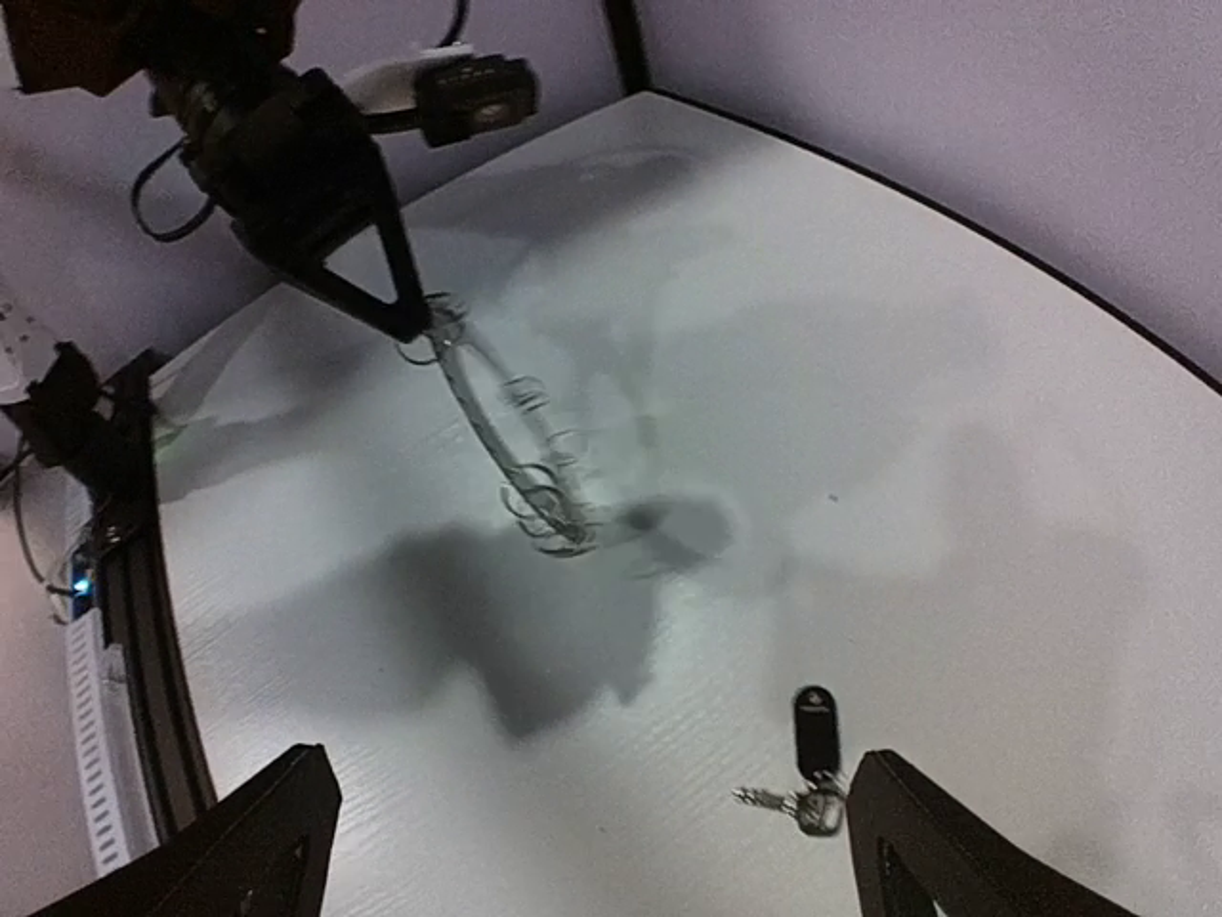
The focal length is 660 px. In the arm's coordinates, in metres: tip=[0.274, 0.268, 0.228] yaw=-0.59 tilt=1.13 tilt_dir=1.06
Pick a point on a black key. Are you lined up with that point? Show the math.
Black key: at (816, 726)
Where the gripper would land if lowered straight down: (675, 866)
Error right in the image: about 0.071 m
Error up in the image: about 0.061 m
Image right, in the arm's axes = (cos(yaw), sin(yaw)) = (cos(-0.59), sin(-0.59)) = (0.831, -0.556)
Image up, in the arm's axes = (-sin(yaw), cos(yaw)) = (0.556, 0.831)
Move = error right * image right + error up * image up = 0.071 * (0.831, -0.556) + 0.061 * (0.556, 0.831) = (0.093, 0.011) m
Target = tip + move = (0.274, 0.268) + (0.093, 0.011) = (0.367, 0.279) m
Distance to move = sqrt(0.093^2 + 0.011^2) = 0.094 m
Lined up (within 0.02 m)? 0.094 >= 0.02, so no
